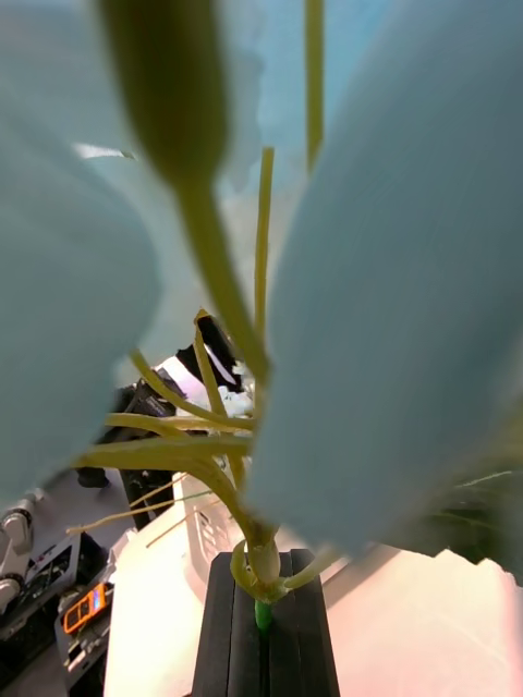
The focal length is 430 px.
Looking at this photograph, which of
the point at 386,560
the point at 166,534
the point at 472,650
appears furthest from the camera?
the point at 166,534

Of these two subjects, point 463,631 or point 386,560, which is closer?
point 463,631

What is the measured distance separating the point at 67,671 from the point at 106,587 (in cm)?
30.5

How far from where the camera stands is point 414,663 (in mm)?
389

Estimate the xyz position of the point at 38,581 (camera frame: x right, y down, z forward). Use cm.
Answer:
(-116.4, 124.0, 227.1)

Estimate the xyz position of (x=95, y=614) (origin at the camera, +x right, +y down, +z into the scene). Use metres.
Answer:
(-0.648, 1.071, 1.711)

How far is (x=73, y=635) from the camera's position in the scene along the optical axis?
171.8cm

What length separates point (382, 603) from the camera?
17.83 inches

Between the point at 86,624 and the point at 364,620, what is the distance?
1.712m

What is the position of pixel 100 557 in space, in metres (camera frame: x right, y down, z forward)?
(-0.865, 1.157, 2.370)

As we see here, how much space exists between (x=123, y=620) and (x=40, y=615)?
181.1cm

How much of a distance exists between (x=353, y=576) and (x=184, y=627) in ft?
0.847

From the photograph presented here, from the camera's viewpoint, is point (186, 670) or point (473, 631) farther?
point (186, 670)

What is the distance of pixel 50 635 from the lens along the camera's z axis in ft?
6.744

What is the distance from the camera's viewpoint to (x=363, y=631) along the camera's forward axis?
0.442 metres

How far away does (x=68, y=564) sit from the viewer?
2.250 metres

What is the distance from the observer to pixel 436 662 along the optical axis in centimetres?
38.0

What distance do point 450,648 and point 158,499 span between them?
0.794m

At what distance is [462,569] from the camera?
0.435m

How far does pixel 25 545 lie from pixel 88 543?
0.379 meters

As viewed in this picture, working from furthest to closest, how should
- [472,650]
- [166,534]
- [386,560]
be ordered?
[166,534] > [386,560] > [472,650]

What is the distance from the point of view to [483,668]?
14.07 inches

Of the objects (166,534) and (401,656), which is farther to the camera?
(166,534)
